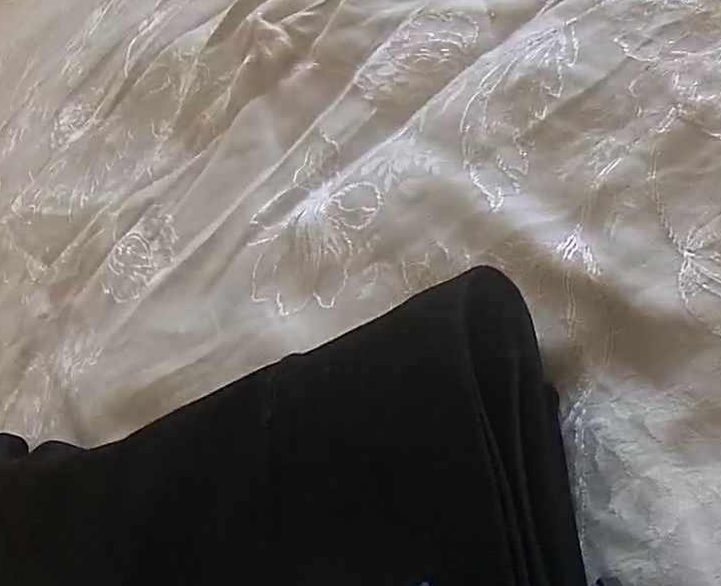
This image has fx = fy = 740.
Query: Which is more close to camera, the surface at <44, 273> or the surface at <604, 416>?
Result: The surface at <604, 416>, I think.
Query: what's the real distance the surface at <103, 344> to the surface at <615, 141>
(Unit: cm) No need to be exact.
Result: It comes to 25 cm.
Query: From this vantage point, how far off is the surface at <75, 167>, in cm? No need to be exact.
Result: Approximately 45 cm.
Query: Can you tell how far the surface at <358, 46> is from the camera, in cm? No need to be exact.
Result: 33 cm from the camera.
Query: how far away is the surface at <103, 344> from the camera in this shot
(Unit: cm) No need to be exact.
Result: 35 cm or so.
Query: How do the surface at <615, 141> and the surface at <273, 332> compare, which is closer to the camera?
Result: Going with the surface at <615, 141>.
